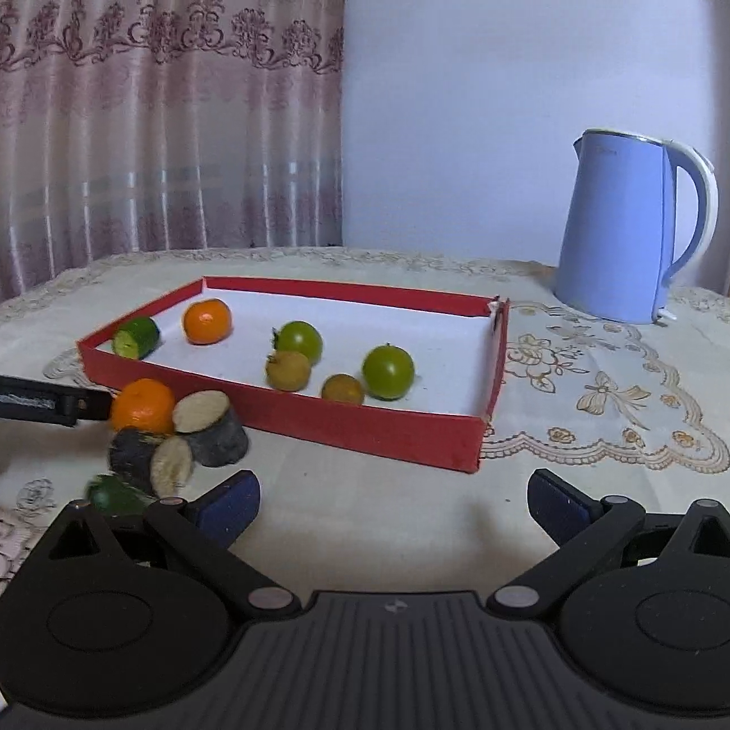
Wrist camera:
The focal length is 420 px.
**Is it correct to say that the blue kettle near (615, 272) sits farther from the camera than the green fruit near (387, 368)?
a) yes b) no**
a

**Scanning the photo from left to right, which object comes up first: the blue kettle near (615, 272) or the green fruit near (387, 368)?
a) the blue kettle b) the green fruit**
b

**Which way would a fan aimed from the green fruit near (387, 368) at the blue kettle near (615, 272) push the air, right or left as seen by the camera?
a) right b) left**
a

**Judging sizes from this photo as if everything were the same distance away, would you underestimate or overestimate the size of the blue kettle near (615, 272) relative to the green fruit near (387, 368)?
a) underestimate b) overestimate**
a

